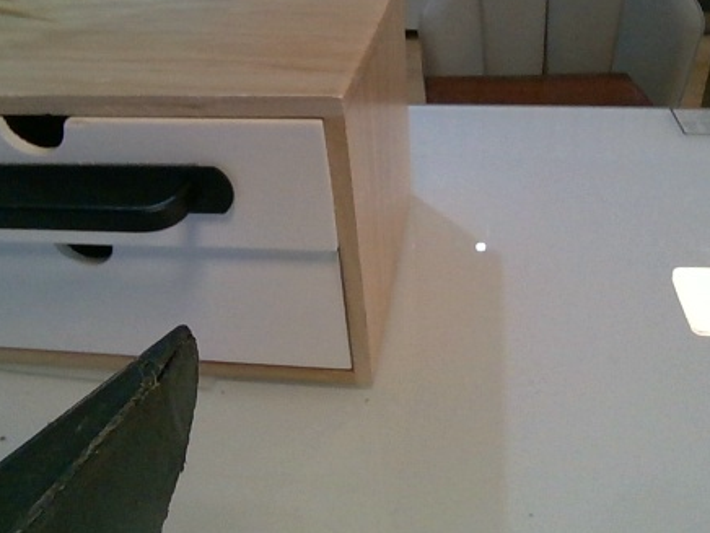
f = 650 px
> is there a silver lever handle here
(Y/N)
N.
